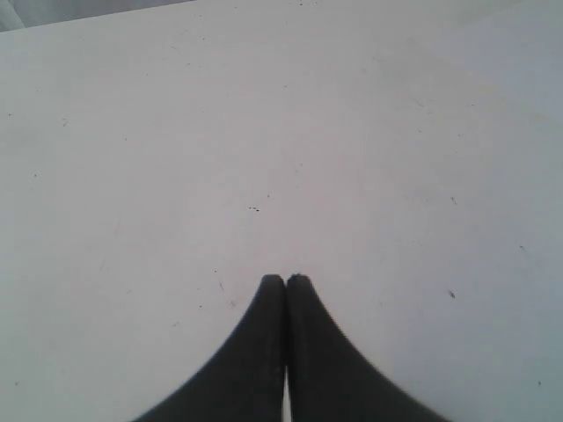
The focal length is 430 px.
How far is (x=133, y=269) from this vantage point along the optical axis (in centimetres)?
30.7

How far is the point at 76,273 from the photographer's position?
31.2 cm

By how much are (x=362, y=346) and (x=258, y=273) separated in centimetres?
8.2

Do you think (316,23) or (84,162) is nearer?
(84,162)

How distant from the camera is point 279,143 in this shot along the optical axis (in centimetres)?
37.7

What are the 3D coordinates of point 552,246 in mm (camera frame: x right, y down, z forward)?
(170, 34, 273)

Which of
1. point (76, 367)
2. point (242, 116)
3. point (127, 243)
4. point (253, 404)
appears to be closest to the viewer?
point (253, 404)

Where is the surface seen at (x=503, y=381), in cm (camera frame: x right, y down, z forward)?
(11.5, 9.8, 22.5)

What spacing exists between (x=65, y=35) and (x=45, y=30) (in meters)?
0.05

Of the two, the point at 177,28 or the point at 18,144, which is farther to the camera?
the point at 177,28

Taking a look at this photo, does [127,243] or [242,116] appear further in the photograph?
[242,116]

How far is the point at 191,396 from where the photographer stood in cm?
6.5

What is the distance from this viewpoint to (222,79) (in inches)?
18.43

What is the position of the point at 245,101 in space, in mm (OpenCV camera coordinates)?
(-34, -90, 432)

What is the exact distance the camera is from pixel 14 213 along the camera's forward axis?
0.36 m

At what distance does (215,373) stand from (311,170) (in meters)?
0.28

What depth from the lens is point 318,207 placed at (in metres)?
0.32

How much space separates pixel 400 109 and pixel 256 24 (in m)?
0.26

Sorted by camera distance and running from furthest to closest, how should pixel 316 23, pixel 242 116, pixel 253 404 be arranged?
pixel 316 23
pixel 242 116
pixel 253 404

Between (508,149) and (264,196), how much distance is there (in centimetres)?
19.1

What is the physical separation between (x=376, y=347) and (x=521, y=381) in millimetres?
73

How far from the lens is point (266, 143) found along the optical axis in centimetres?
37.9

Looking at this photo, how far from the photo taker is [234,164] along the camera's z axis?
366mm
